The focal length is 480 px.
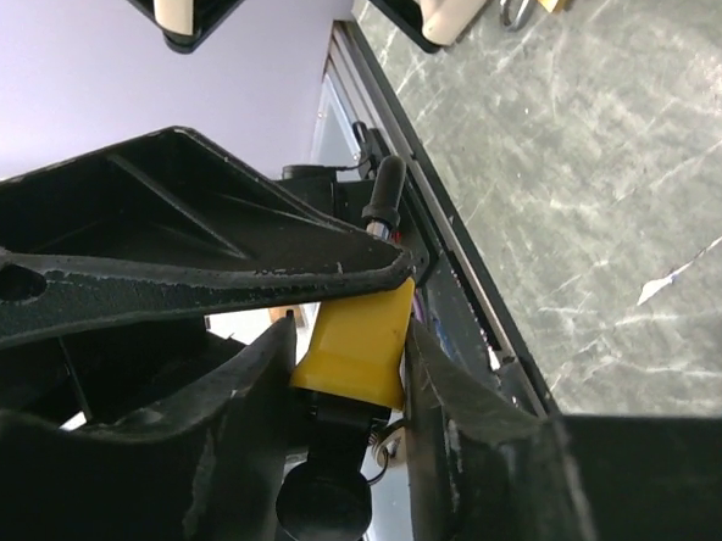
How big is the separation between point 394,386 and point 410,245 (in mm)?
395

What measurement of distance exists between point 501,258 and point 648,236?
0.13 m

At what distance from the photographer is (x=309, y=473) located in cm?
11.0

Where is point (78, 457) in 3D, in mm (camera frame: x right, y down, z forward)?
(-25, 16, 42)

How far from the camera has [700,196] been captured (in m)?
0.23

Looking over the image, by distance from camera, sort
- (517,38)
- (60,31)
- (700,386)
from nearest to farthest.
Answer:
1. (700,386)
2. (517,38)
3. (60,31)

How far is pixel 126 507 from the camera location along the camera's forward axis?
0.167 ft

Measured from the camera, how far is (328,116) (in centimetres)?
72.7

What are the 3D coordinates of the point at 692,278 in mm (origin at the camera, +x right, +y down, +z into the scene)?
(164, 4, 233)

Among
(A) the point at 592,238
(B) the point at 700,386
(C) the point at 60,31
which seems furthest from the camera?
(C) the point at 60,31

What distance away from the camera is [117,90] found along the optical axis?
25.39 inches

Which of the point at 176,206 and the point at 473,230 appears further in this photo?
the point at 473,230

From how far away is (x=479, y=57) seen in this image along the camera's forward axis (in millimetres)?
371

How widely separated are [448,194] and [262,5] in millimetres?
363

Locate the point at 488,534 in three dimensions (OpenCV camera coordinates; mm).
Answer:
(14, 30, 53)

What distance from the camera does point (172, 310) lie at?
10.3 centimetres

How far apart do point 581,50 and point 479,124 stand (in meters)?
0.11

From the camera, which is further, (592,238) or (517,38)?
(517,38)

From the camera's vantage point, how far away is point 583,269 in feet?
0.98

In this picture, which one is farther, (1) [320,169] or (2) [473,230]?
(1) [320,169]

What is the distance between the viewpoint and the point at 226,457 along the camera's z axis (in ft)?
0.24

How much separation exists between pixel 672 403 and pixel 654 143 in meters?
0.14

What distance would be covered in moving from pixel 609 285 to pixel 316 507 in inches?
9.31
